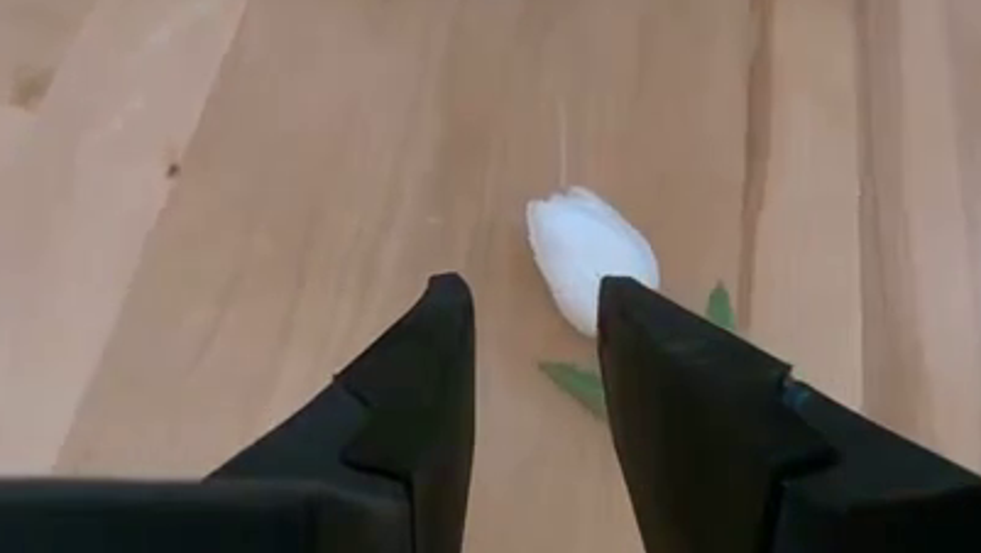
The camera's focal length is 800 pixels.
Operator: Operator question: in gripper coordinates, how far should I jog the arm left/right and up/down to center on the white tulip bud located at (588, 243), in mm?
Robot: The alignment correction needed for the white tulip bud located at (588, 243) in the end effector's frame is 27 millimeters right and 40 millimeters down.
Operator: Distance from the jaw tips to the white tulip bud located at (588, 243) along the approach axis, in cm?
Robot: Something like 12.0 centimeters.
